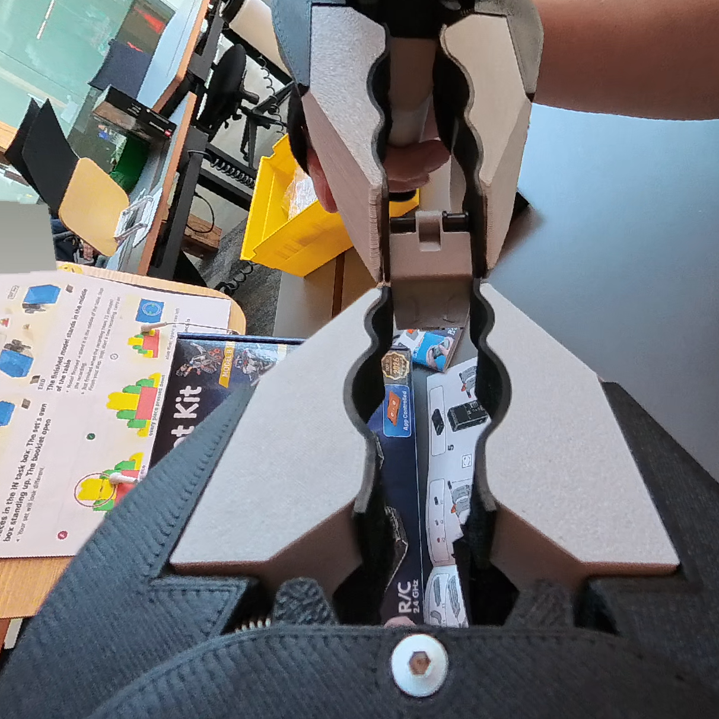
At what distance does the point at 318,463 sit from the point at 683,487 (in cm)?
5.8

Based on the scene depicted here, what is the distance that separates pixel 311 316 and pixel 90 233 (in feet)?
4.95

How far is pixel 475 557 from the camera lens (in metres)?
0.39

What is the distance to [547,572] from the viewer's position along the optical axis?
64 mm

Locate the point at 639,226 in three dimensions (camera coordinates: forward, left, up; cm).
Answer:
(36.8, -23.9, 11.3)

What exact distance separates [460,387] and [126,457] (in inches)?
12.67

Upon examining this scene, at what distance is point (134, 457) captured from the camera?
1.631 feet

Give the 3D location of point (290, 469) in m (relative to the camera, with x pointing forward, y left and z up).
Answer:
(0.081, 0.010, -0.017)

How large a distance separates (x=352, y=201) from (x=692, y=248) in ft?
1.06

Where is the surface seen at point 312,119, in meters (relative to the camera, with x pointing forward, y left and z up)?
(0.148, 0.013, 0.075)

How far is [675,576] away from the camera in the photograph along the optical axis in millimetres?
58

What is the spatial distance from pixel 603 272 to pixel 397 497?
0.875 feet

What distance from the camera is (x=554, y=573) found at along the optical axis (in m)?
0.06

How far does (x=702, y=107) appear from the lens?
268 millimetres

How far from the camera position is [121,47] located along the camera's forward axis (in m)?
3.09

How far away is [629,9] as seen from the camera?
23.9 centimetres

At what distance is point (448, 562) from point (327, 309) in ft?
1.33

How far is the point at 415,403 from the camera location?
0.51 m
